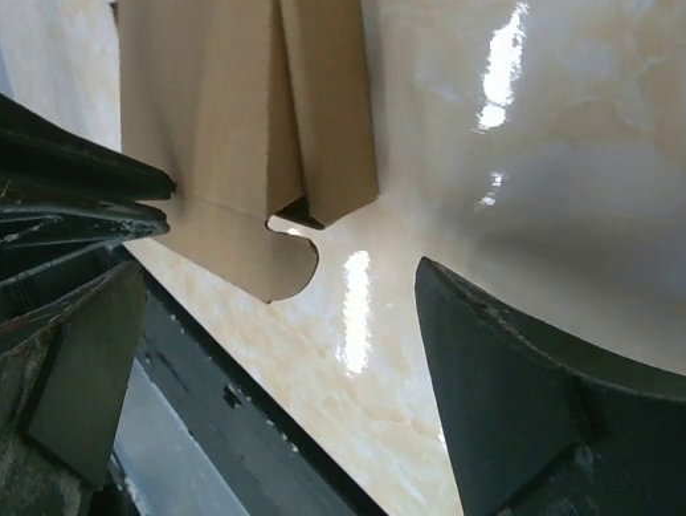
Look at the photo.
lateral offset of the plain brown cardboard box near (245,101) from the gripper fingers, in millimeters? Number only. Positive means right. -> -10
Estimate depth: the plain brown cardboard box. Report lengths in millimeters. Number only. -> 154
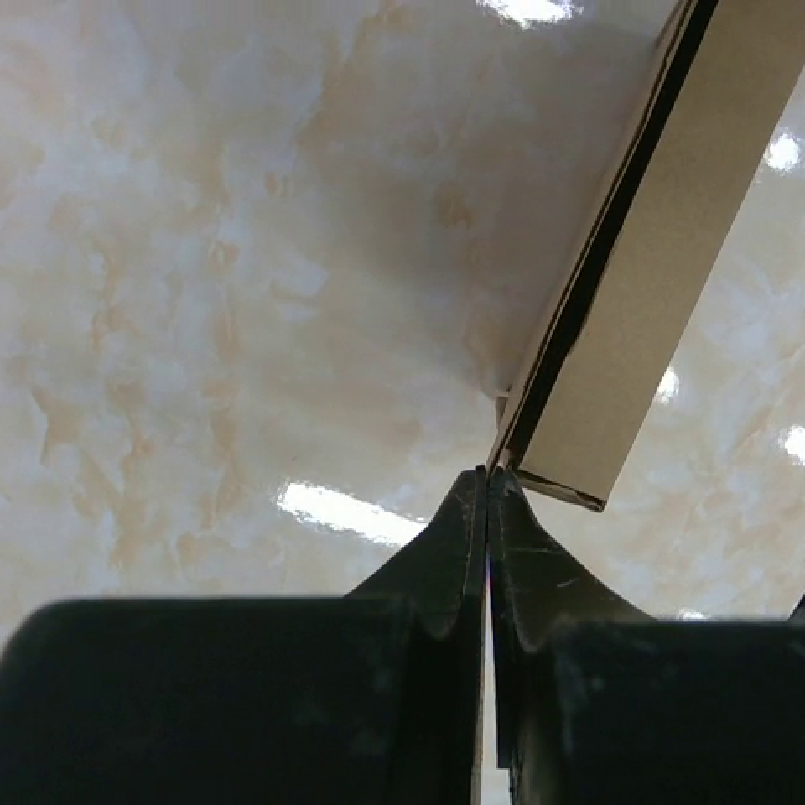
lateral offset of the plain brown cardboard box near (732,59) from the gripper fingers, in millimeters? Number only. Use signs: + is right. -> 51
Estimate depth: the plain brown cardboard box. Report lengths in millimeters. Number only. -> 139
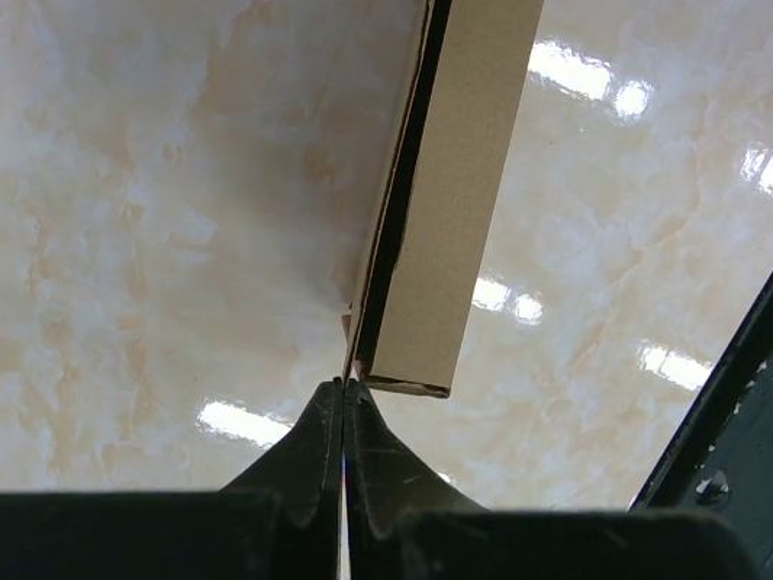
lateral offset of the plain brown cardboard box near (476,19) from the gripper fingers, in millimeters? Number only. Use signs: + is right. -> 31
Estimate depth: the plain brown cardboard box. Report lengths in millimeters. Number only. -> 135
